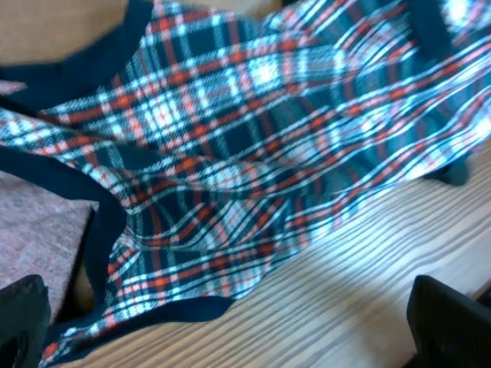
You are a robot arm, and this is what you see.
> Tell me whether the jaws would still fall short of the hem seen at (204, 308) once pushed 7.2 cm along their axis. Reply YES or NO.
YES
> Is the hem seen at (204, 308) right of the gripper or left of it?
Left
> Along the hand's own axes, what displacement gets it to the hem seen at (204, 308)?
Left by 2.1 cm; down by 15.5 cm; forward by 13.6 cm
